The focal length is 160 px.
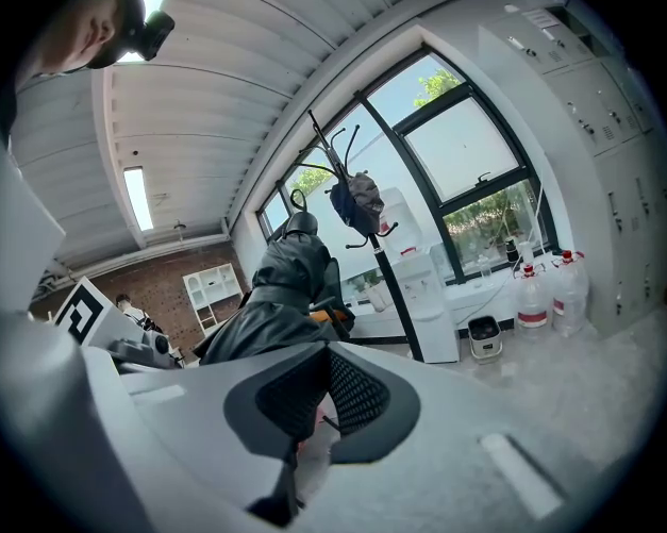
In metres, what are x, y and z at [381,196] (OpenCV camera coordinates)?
(0.315, -0.459, 0.977)

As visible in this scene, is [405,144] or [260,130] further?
[260,130]

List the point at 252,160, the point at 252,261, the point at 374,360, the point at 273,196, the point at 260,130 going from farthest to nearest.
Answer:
the point at 252,261, the point at 273,196, the point at 252,160, the point at 260,130, the point at 374,360

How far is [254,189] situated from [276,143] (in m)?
0.91

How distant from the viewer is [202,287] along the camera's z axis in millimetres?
2497

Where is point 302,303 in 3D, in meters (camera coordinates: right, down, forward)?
(-0.027, 0.033, 0.138)

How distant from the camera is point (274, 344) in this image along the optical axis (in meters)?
0.10

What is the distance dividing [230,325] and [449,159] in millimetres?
1686

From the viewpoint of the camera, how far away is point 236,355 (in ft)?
0.28

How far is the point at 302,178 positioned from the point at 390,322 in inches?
85.46

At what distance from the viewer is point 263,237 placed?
2.87m

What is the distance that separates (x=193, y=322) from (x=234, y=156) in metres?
2.90

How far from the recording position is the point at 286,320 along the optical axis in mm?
112

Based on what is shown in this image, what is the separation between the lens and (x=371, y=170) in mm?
1481

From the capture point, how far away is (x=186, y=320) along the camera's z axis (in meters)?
2.24

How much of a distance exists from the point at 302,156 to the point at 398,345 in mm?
2562

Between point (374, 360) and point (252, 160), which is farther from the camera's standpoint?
point (252, 160)

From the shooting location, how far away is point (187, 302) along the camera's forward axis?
2.33m

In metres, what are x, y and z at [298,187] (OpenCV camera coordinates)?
(-0.521, -1.175, 2.212)

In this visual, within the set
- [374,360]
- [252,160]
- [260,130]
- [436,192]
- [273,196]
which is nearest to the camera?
[374,360]

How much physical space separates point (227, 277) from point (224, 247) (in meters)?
0.77

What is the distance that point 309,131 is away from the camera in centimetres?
156.6

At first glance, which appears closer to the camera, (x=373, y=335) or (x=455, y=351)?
(x=455, y=351)
